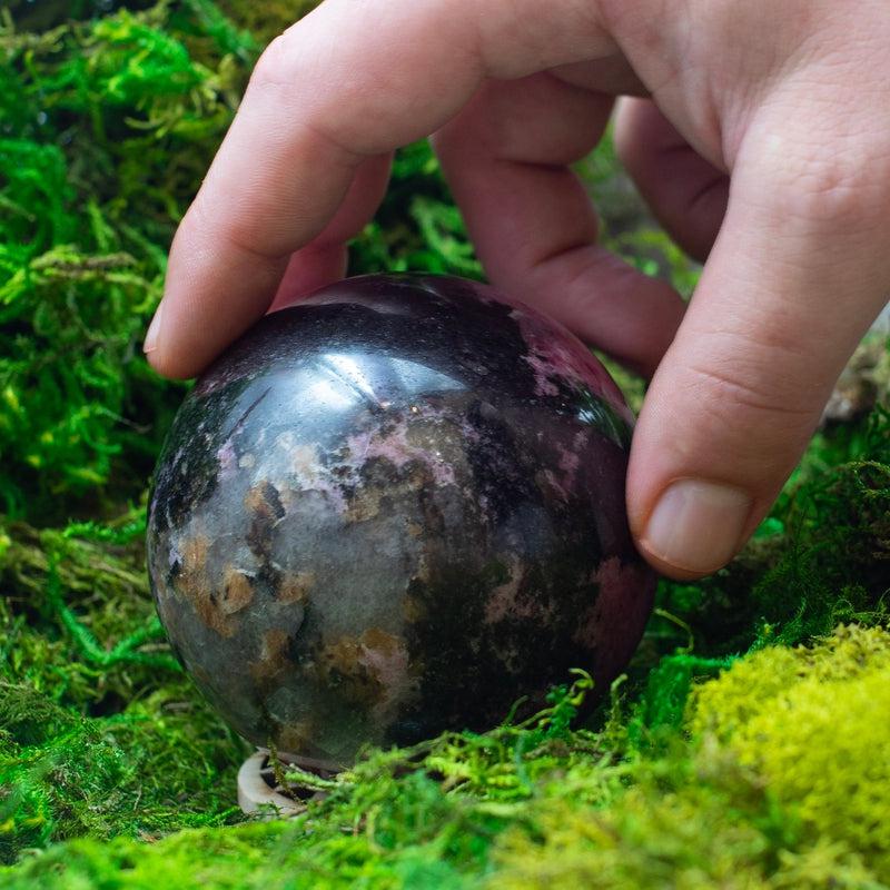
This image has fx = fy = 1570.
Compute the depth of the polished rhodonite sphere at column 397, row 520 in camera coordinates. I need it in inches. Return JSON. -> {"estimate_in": 7.8}
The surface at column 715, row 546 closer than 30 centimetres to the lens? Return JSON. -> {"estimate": true}
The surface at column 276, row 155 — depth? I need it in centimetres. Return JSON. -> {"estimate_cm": 22.6}
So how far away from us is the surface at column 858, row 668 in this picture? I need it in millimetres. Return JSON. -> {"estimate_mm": 185}
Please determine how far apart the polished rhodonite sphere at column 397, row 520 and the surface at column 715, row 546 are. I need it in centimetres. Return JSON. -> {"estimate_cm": 4.6}
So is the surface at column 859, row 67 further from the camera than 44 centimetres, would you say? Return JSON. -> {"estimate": false}
